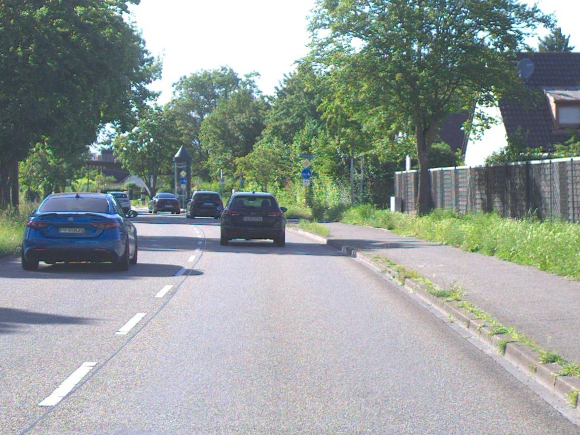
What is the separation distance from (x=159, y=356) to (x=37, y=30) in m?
36.9

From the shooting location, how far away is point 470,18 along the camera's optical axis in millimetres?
57534

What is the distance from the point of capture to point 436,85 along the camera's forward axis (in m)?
56.2

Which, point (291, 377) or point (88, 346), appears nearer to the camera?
point (291, 377)

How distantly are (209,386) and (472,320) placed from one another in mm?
7435

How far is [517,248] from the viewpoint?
3440 cm

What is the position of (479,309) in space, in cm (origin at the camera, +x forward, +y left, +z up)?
(2125, -232, -112)

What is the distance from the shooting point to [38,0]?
4970 cm

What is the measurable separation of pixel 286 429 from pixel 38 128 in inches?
1606

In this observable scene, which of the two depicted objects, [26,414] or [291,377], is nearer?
[26,414]

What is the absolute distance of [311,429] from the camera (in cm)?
1140

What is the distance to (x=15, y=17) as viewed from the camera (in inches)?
1967

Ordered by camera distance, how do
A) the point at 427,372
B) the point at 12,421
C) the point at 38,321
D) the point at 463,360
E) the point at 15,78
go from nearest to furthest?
the point at 12,421
the point at 427,372
the point at 463,360
the point at 38,321
the point at 15,78

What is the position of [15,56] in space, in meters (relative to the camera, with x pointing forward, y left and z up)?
(49.59, 7.84, 4.57)

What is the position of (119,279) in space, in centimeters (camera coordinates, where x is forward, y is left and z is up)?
(2934, 289, -103)

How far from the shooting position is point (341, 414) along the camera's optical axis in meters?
12.2

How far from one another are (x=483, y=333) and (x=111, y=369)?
19.4ft

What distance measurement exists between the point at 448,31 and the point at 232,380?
44.7m

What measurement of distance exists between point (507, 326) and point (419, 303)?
20.2 feet

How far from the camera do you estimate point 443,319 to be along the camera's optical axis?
69.6 feet

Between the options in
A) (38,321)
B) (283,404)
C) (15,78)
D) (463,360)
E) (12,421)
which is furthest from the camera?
(15,78)

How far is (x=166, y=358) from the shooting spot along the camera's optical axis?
52.5 feet

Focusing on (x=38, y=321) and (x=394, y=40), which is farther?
(x=394, y=40)
